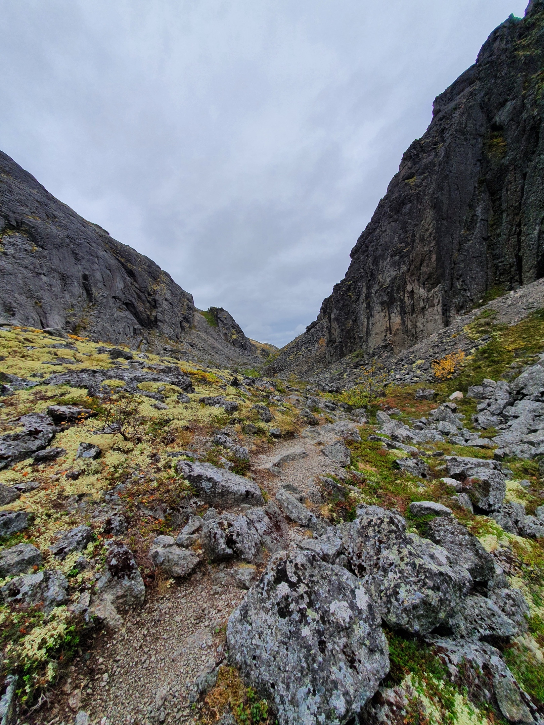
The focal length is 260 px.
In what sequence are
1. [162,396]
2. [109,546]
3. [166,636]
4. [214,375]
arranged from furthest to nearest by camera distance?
[214,375]
[162,396]
[109,546]
[166,636]

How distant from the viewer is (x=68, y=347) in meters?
24.2

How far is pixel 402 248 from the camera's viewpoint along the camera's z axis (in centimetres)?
4384

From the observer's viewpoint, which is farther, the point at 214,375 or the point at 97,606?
the point at 214,375

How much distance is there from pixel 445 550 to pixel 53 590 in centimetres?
811

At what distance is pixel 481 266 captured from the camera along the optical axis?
1336 inches

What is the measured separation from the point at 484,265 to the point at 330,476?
128ft

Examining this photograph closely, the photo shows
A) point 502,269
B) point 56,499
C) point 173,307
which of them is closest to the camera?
point 56,499

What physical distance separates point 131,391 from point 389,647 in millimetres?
15951

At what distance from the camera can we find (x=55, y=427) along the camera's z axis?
9.89 metres

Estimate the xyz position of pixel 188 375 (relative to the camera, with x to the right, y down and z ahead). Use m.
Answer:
(-7.94, 1.26, 24.22)

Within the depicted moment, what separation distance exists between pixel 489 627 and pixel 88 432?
12.7 metres

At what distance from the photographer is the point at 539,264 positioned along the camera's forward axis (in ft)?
94.9

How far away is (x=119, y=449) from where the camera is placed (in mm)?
9484

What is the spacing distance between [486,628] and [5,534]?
994 cm

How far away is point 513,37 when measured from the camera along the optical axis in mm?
37438

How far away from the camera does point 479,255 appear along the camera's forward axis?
112 feet

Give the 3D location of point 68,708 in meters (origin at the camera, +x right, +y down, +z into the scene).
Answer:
(-2.73, 4.64, 3.43)

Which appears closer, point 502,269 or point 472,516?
point 472,516

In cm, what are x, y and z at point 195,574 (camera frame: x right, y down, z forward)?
(-171, 478, 575)

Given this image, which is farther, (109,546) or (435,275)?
(435,275)

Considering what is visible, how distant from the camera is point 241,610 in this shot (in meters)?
4.60

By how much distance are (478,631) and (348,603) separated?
2562 millimetres
